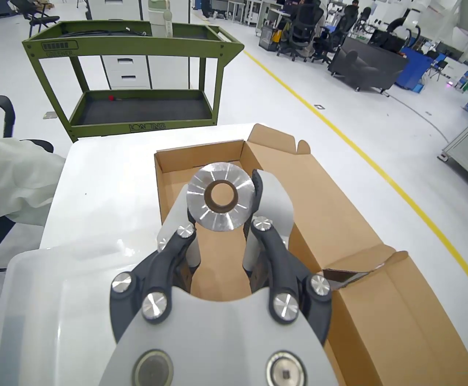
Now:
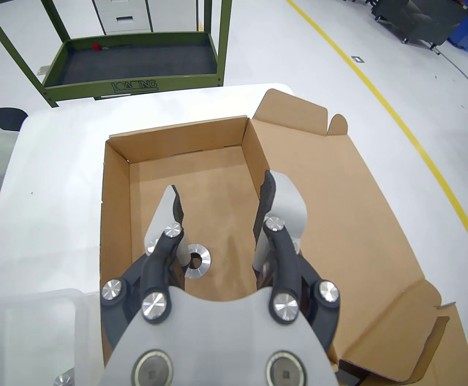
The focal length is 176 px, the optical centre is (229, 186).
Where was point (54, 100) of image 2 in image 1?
[76, 136]
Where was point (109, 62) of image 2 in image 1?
[122, 110]
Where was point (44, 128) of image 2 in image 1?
[90, 151]
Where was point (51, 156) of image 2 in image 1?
[99, 170]
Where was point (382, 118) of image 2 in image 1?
[345, 150]
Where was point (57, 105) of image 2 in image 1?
[77, 141]
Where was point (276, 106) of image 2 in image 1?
[261, 134]
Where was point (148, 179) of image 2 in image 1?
[176, 182]
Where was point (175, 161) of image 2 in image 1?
[195, 171]
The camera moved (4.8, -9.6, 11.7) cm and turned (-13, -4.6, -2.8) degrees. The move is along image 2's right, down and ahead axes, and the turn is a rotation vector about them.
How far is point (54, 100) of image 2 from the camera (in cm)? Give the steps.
Same point in image 1: (76, 136)
Lens distortion: too large to triangulate
Depth ≈ 59.5 cm
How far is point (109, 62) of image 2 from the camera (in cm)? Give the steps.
Same point in image 1: (122, 110)
Lens distortion: too large to triangulate
Depth ≈ 71.1 cm
